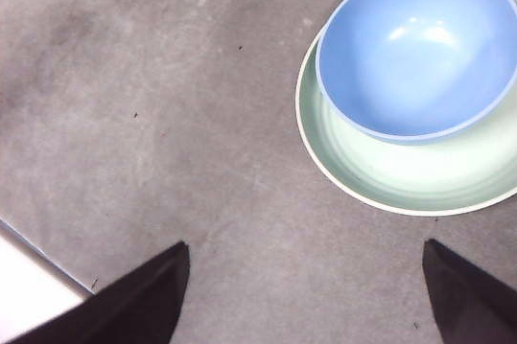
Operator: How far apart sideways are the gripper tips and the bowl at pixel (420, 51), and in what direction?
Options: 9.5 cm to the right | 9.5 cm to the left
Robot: 9.5 cm to the right
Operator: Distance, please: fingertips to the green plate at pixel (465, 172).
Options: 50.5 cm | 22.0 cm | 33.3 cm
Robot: 22.0 cm
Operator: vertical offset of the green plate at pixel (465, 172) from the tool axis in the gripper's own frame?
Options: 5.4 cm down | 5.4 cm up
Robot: 5.4 cm down
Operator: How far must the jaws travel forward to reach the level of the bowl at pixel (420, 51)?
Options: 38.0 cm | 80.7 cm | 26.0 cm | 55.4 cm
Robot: 26.0 cm
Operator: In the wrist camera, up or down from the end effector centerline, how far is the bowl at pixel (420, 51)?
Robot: 1.9 cm up
